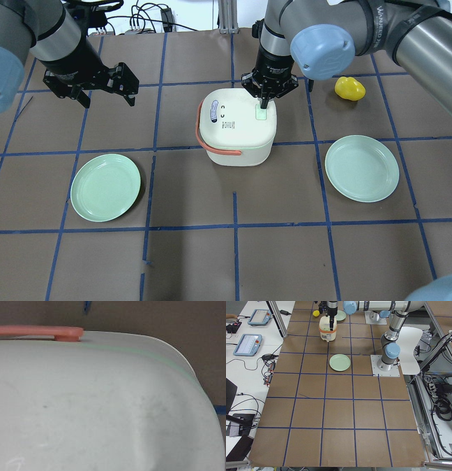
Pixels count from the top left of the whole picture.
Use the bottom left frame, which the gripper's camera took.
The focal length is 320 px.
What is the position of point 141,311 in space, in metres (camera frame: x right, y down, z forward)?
(0.028, -0.073, 0.314)

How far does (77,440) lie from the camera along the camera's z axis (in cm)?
15.5

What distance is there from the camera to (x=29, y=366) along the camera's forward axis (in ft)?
0.519

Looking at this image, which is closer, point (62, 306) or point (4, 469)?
point (4, 469)

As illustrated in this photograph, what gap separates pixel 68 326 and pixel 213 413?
210 millimetres

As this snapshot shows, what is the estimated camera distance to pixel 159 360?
16.2 centimetres

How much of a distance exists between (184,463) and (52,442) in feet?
0.209

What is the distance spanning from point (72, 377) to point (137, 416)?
0.036m

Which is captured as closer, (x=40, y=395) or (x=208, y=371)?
(x=40, y=395)

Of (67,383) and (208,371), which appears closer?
(67,383)

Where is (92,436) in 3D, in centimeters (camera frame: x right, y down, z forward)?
(-1.0, 2.4, 15.3)

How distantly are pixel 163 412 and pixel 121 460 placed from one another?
30mm

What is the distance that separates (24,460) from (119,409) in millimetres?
54

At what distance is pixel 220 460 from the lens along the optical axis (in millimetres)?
157

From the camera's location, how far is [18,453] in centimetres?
16.1

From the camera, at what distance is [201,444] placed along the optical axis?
15.1cm

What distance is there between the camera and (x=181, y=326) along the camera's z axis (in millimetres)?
311

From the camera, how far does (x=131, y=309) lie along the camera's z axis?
0.315 meters

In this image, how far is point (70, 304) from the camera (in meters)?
0.325

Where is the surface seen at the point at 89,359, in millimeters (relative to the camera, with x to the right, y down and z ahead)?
(-11, -13, 158)

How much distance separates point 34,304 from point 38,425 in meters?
0.207
